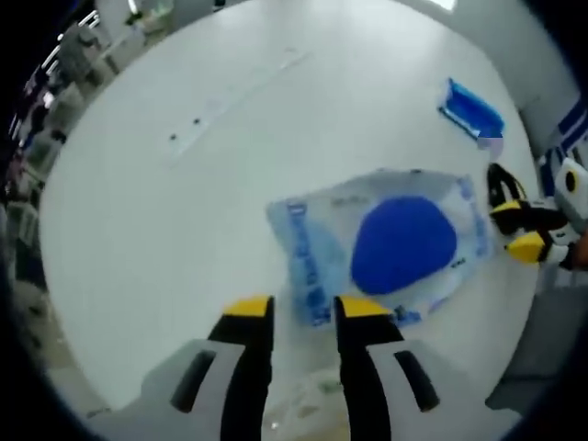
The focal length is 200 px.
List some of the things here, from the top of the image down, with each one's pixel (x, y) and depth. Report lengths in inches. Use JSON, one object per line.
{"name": "white plastic strip", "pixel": [178, 141], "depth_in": 7.2}
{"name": "dark blue round object", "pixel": [403, 241], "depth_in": 5.6}
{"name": "blue plastic packet", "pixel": [406, 241], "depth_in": 5.6}

